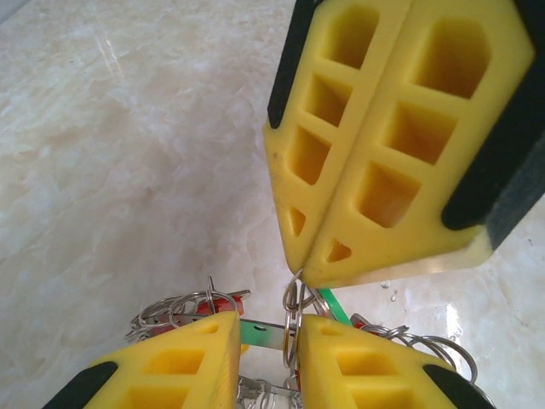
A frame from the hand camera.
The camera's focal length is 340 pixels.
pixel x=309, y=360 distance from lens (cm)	7.4
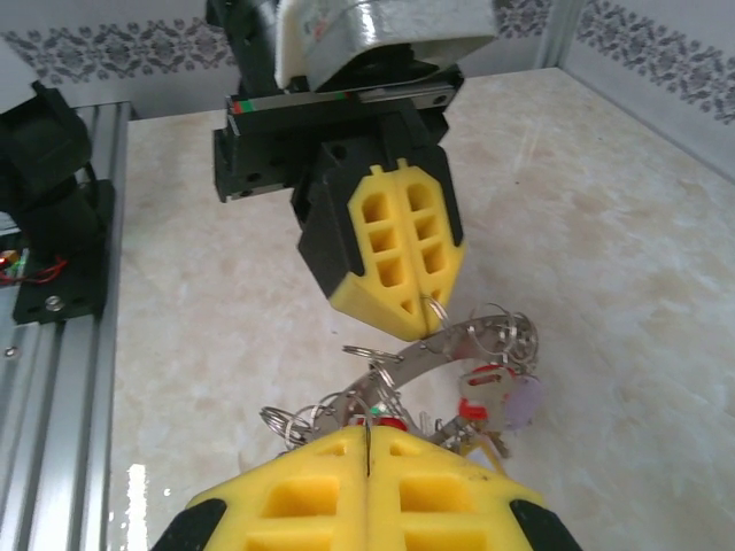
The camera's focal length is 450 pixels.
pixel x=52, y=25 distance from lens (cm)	57.2
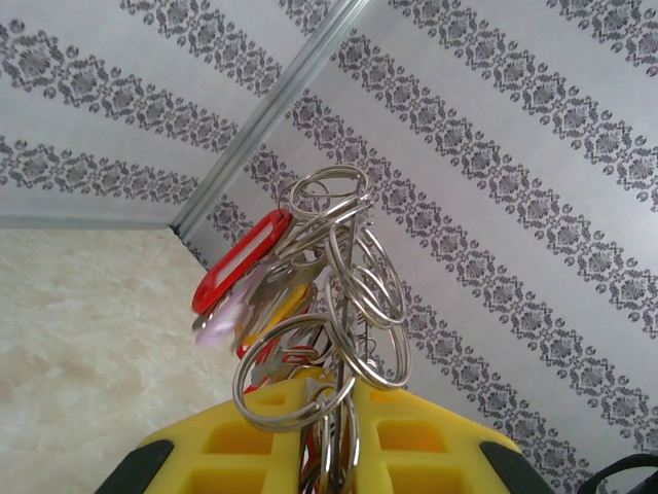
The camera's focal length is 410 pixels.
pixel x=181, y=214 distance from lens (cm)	84.6
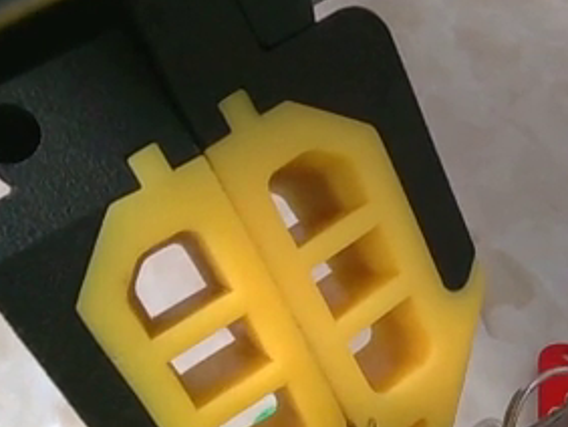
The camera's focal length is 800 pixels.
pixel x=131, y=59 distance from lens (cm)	8.8
